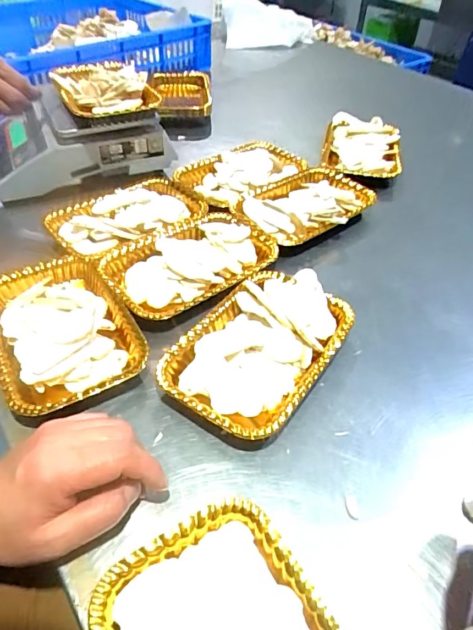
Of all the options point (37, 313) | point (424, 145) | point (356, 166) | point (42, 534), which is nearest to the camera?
point (42, 534)

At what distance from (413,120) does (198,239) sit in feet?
3.153

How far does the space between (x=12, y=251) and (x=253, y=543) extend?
0.439 m

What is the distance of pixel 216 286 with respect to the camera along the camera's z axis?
18.06 inches

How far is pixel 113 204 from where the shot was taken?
55.9 centimetres

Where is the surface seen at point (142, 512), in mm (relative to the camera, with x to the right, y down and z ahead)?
(-67, 142, 314)

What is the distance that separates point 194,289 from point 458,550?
320 millimetres

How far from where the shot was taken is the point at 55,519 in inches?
10.74

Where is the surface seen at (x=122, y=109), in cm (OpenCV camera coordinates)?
(-15.2, -27.4, 58.3)

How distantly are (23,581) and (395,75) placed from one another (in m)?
1.365

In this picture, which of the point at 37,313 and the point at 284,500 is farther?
the point at 37,313

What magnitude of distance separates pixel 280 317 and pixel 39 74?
25.13 inches

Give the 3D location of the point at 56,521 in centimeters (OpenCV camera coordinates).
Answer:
(-11.2, 12.9, 27.2)

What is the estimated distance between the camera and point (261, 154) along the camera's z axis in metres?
0.669

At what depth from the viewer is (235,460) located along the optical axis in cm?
34.4

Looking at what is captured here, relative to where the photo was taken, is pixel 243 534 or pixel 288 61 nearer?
pixel 243 534

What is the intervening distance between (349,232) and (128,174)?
12.65 inches

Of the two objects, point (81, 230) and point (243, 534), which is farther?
point (81, 230)

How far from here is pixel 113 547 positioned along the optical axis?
299mm

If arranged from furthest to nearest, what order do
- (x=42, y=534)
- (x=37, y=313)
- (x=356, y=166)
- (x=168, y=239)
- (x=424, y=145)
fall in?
1. (x=424, y=145)
2. (x=356, y=166)
3. (x=168, y=239)
4. (x=37, y=313)
5. (x=42, y=534)

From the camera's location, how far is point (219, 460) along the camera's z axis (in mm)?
343

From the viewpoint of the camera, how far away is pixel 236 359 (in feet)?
1.318

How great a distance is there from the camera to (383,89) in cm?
121.7
